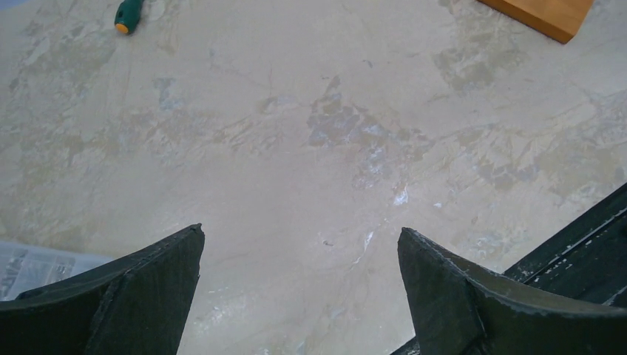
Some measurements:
**Question:** What's the as-the-crow-flies distance from point (x=23, y=106) to point (x=259, y=252)? Give it in cm. Just the number.
**Answer:** 38.9

**Question:** Is the camera closer to point (x=95, y=326) than to point (x=572, y=161)? Write 1 for yes and 0 for no.
**Answer:** 1

**Question:** What is the distance between the camera and point (x=92, y=244)? Give it in cm. Just the number.
**Answer:** 37.9

**Question:** Would you say point (x=23, y=106) sits under 100 cm away from the camera? Write 1 for yes and 0 for no.
**Answer:** 1

**Question:** Judge whether point (x=63, y=160) lies more than 20 cm away from the camera. Write 1 for yes and 0 for no.
**Answer:** 1

